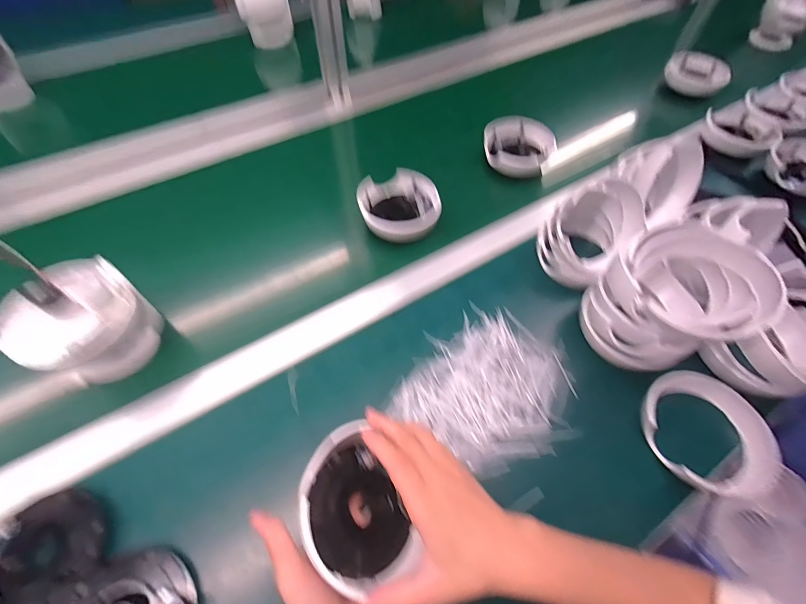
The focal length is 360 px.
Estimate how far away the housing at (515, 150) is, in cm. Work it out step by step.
Edges: (483, 147), (557, 147)
Real span ~ 12.6 cm
Apparent span = 557 - 483 = 74 px
Depth = focal length * real span / apparent span = 360 * 12.6 / 74 = 61.3 cm
